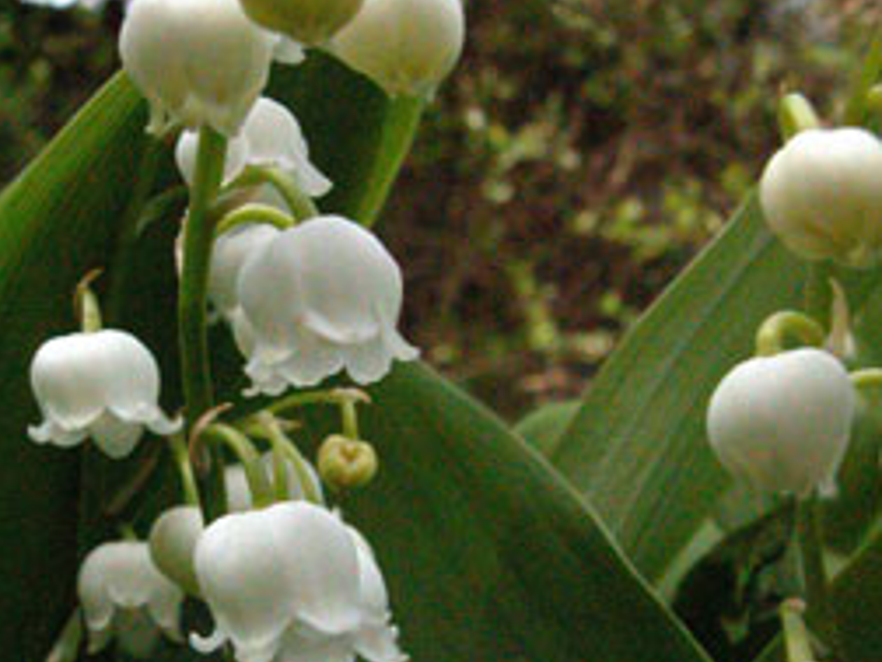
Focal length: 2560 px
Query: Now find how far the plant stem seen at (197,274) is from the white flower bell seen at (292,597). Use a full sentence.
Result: distance from the white flower bell seen at (292,597) to the plant stem seen at (197,274) is roughly 1.4 cm
